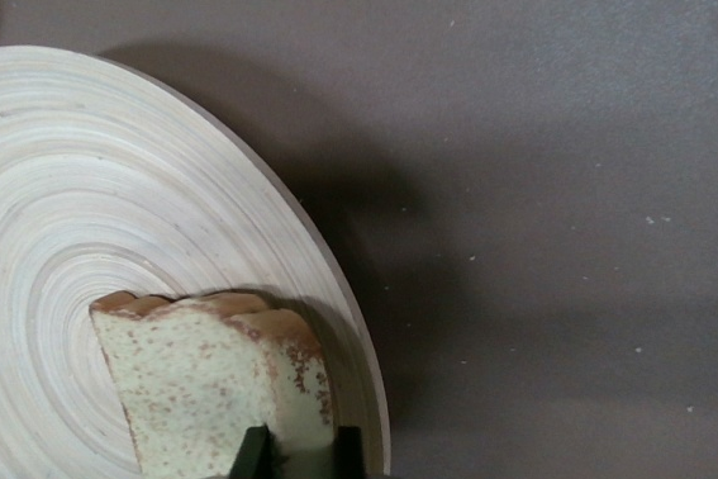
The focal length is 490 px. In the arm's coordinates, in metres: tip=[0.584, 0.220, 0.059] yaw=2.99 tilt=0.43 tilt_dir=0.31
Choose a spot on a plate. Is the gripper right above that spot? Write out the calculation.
Plate: pixel (82, 184)
Going straight down, the gripper lands at: (302, 454)
Error right in the picture ≈ -0.122 m
Error up in the picture ≈ 0.081 m
Picture right, in the arm's axes = (cos(yaw), sin(yaw)) = (cos(2.99), sin(2.99)) = (-0.989, 0.151)
Picture up, in the arm's axes = (-sin(yaw), cos(yaw)) = (-0.151, -0.989)
Move = error right × picture right + error up × picture up = -0.122 × (-0.989, 0.151) + 0.081 × (-0.151, -0.989) = (0.108, -0.099) m
Goal = tip + move = (0.584, 0.220) + (0.108, -0.099) = (0.692, 0.121) m
Distance to move = √(0.108² + (-0.099)²) = 0.147 m
Lined up (within 0.02 m)? 0.147 ≥ 0.02, so no
